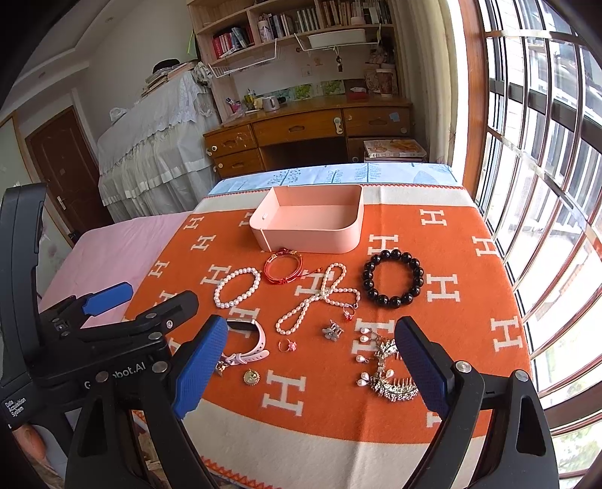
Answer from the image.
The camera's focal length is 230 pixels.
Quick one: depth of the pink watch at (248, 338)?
Approx. 0.271 m

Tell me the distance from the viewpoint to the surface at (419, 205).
Approx. 0.386 m

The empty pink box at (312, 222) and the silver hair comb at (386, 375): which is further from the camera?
The empty pink box

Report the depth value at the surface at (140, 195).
Approx. 1.410 m

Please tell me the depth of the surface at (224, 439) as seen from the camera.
Approx. 0.182 m

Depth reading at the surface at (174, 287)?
Approx. 0.365 m

